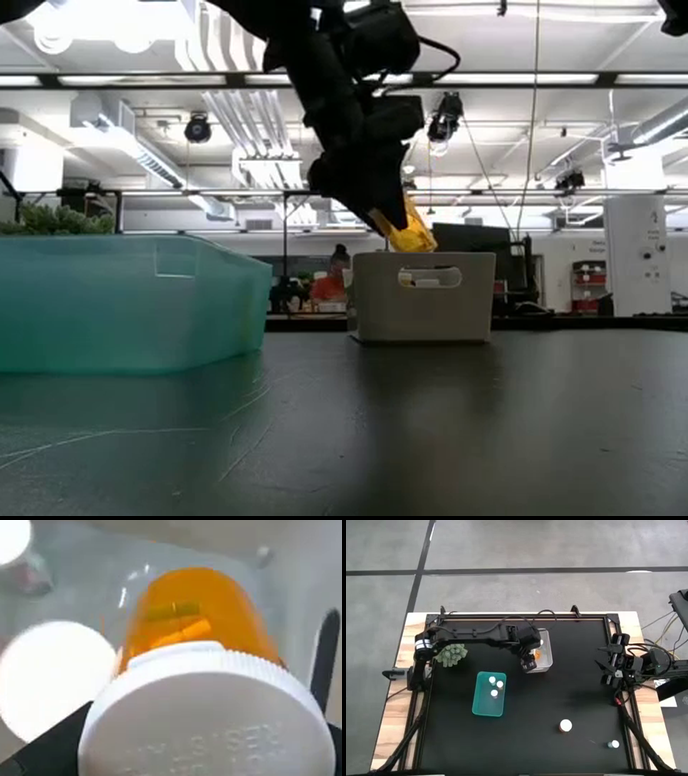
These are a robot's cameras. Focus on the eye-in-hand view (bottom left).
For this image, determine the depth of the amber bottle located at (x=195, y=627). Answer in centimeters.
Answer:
I'd estimate 8.7 cm.
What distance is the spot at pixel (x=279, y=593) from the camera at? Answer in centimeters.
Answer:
21.9 cm, roughly.
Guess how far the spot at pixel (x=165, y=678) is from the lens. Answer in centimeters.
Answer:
About 7.0 cm.
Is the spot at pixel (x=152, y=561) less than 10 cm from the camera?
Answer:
No
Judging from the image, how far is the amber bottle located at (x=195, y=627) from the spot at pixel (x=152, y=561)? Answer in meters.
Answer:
Best guess: 0.139 m.
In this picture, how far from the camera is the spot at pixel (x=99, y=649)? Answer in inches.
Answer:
Close to 5.8 in.
